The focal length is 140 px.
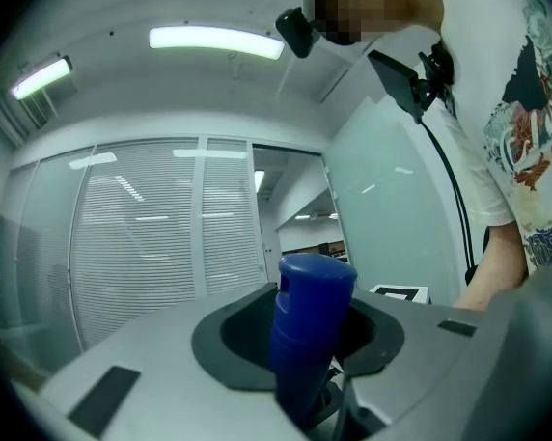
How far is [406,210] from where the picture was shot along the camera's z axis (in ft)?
3.240

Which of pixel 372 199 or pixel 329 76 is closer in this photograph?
pixel 372 199

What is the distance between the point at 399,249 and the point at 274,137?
5.971 feet

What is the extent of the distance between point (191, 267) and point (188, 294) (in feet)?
0.713

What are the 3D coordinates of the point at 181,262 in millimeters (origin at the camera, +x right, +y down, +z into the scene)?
(-752, 343, 1063)

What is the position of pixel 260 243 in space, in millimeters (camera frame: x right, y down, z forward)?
(-142, 206, 1293)

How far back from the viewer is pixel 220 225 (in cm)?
122.3

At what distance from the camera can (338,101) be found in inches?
72.21

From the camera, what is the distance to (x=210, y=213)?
1.217m

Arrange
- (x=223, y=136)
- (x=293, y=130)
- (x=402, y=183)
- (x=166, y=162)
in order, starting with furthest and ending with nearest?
(x=293, y=130) → (x=223, y=136) → (x=166, y=162) → (x=402, y=183)

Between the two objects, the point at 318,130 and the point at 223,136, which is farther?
the point at 318,130

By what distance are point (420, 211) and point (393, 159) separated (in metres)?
0.530

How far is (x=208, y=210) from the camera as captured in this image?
3.990 feet

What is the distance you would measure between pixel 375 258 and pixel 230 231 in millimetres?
1480

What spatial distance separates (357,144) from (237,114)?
1460 mm

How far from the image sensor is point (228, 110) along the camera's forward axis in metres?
1.488

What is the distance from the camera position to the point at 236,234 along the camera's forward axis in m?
1.250

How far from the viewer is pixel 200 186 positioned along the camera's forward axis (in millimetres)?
1230

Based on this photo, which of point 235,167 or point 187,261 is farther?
point 235,167

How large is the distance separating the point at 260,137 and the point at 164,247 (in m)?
1.459

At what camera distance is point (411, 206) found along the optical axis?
0.945 m

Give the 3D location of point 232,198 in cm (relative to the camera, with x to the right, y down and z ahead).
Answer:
(-40.2, -19.9, 130.3)

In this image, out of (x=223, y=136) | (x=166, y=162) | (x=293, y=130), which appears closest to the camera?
(x=166, y=162)
